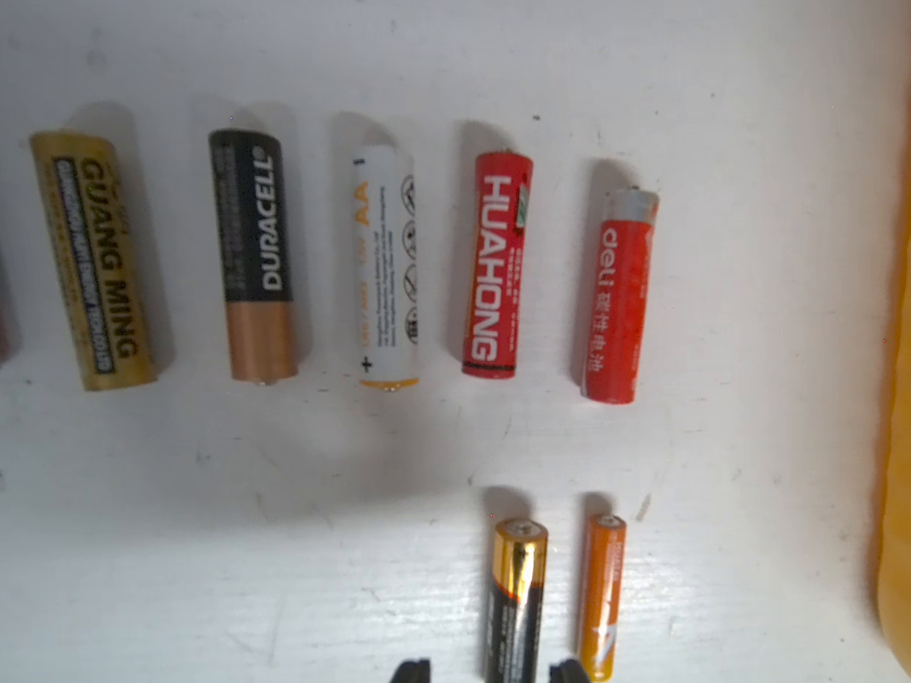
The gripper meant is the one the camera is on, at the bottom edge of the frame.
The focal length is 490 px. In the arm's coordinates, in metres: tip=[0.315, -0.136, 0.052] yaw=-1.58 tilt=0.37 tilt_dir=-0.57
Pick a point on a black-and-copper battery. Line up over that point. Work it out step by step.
Black-and-copper battery: at (522, 540)
Spot straight below the gripper: (464, 576)
Offset right in the picture ≈ 0.013 m
Offset up in the picture ≈ 0.014 m
Picture right, in the arm's axes = (cos(yaw), sin(yaw)) = (cos(-1.58), sin(-1.58)) = (-0.009, -1.000)
Picture up, in the arm's axes = (-sin(yaw), cos(yaw)) = (1.000, -0.009)
Move = offset right × picture right + offset up × picture up = 0.013 × (-0.009, -1.000) + 0.014 × (1.000, -0.009) = (0.014, -0.013) m
New position = tip + move = (0.315, -0.136) + (0.014, -0.013) = (0.329, -0.149) m
Distance to move = √(0.014² + (-0.013)²) = 0.019 m
Lined up before the move (within 0.02 m)? 0.019 < 0.02, so yes
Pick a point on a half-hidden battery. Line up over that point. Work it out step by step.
Half-hidden battery: at (77, 167)
Spot straight below the gripper: (464, 576)
Offset right in the picture ≈ -0.076 m
Offset up in the picture ≈ 0.092 m
Picture right, in the arm's axes = (cos(yaw), sin(yaw)) = (cos(-1.58), sin(-1.58)) = (-0.009, -1.000)
Picture up, in the arm's axes = (-sin(yaw), cos(yaw)) = (1.000, -0.009)
Move = offset right × picture right + offset up × picture up = -0.076 × (-0.009, -1.000) + 0.092 × (1.000, -0.009) = (0.093, 0.075) m
New position = tip + move = (0.315, -0.136) + (0.093, 0.075) = (0.408, -0.061) m
Distance to move = √(0.093² + 0.075²) = 0.119 m
Lined up before the move (within 0.02 m)? 0.119 ≥ 0.02, so no
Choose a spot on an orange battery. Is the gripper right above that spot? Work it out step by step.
Orange battery: at (604, 527)
Spot straight below the gripper: (464, 576)
Offset right in the picture ≈ 0.036 m
Offset up in the picture ≈ 0.013 m
Picture right, in the arm's axes = (cos(yaw), sin(yaw)) = (cos(-1.58), sin(-1.58)) = (-0.009, -1.000)
Picture up, in the arm's axes = (-sin(yaw), cos(yaw)) = (1.000, -0.009)
Move = offset right × picture right + offset up × picture up = 0.036 × (-0.009, -1.000) + 0.013 × (1.000, -0.009) = (0.013, -0.036) m
New position = tip + move = (0.315, -0.136) + (0.013, -0.036) = (0.328, -0.172) m
Distance to move = √(0.013² + (-0.036)²) = 0.038 m
Lined up (within 0.02 m)? 0.038 ≥ 0.02, so no
